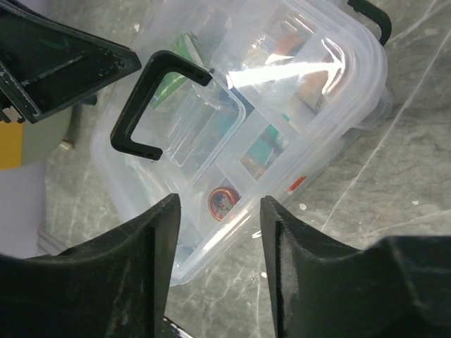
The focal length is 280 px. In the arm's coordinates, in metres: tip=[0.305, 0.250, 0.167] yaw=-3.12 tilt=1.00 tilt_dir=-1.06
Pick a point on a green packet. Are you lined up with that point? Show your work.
Green packet: at (185, 46)
Where the gripper would land if lowered vertically: (248, 193)
Offset right in the image: about -0.055 m
Offset up in the image: about 0.101 m
Image right, in the arm's axes = (cos(yaw), sin(yaw)) = (cos(-3.12), sin(-3.12)) = (-1.000, -0.022)
Image up, in the arm's axes = (-sin(yaw), cos(yaw)) = (0.022, -1.000)
Move = offset right * image right + offset up * image up = -0.055 * (-1.000, -0.022) + 0.101 * (0.022, -1.000) = (0.057, -0.100) m
New position = tip + move = (0.305, 0.250) + (0.057, -0.100) = (0.362, 0.150) m
Distance to move = sqrt(0.057^2 + (-0.100)^2) = 0.115 m
Lined up (within 0.02 m)? 0.115 >= 0.02, so no
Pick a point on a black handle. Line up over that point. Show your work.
Black handle: at (163, 63)
Where the gripper would land if lowered vertically: (248, 193)
Offset right in the image: about -0.037 m
Offset up in the image: about 0.076 m
Image right, in the arm's axes = (cos(yaw), sin(yaw)) = (cos(-3.12), sin(-3.12)) = (-1.000, -0.022)
Image up, in the arm's axes = (-sin(yaw), cos(yaw)) = (0.022, -1.000)
Move = offset right * image right + offset up * image up = -0.037 * (-1.000, -0.022) + 0.076 * (0.022, -1.000) = (0.039, -0.075) m
New position = tip + move = (0.305, 0.250) + (0.039, -0.075) = (0.344, 0.175) m
Distance to move = sqrt(0.039^2 + (-0.075)^2) = 0.085 m
Lined up before the move (within 0.02 m)? 0.085 >= 0.02, so no
